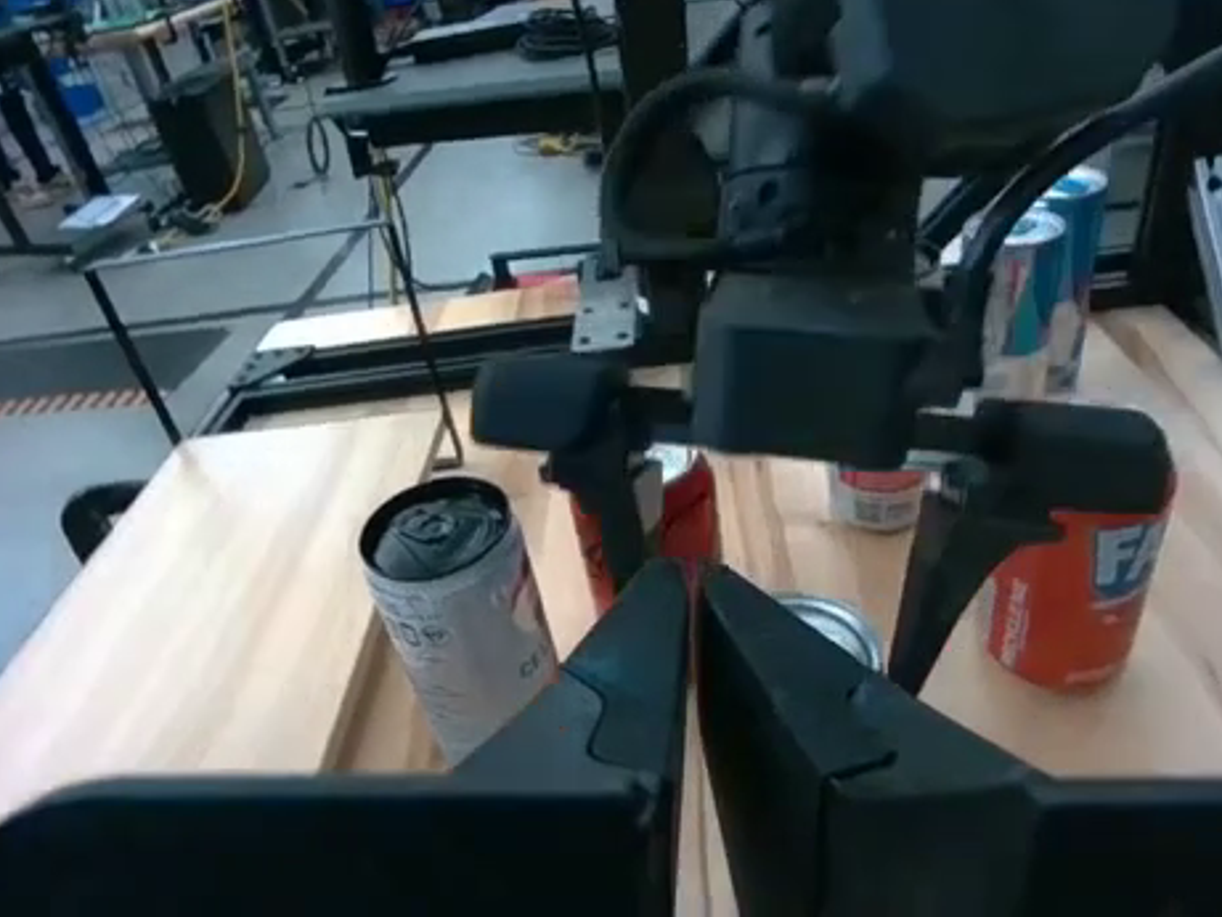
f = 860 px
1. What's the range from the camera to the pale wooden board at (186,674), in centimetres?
Roughly 41.6 centimetres.
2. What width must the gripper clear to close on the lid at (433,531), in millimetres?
Roughly 52 millimetres.
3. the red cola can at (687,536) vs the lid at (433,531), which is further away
The red cola can.
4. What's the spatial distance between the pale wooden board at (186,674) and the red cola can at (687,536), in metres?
Roughly 0.255 metres.
